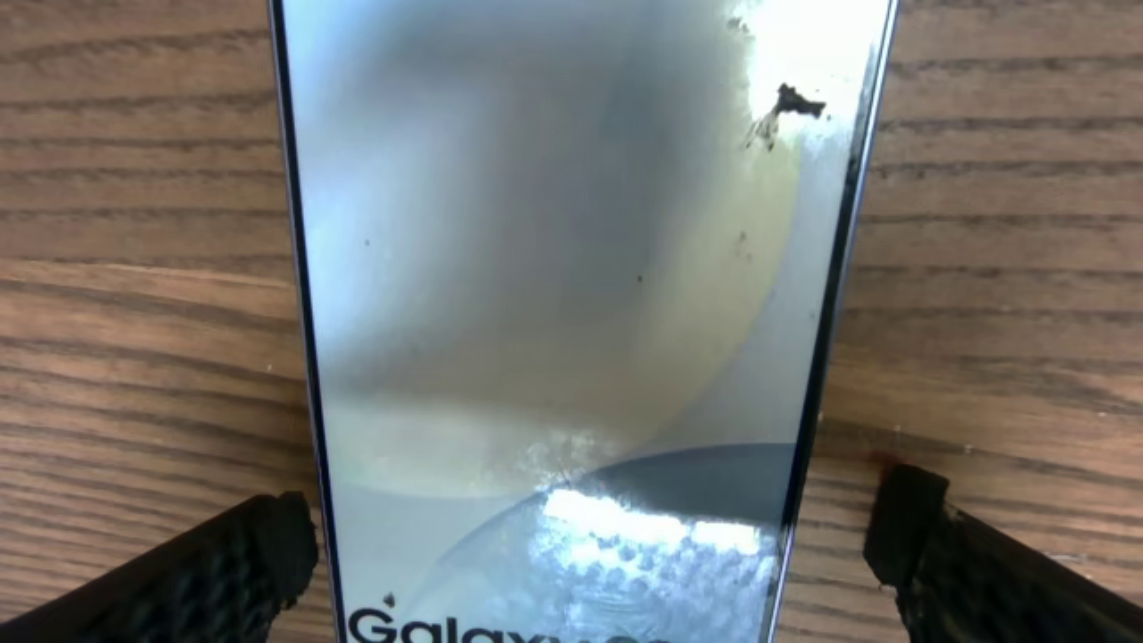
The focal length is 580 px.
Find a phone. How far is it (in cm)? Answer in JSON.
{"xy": [577, 161], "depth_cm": 7.3}
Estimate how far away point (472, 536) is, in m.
0.09
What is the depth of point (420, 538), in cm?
9.4
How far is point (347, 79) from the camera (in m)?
0.07
